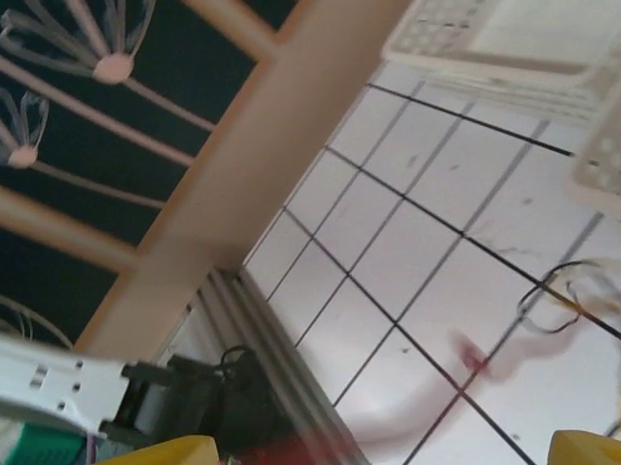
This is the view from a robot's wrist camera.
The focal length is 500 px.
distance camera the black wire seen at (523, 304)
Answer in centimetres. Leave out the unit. 37.2
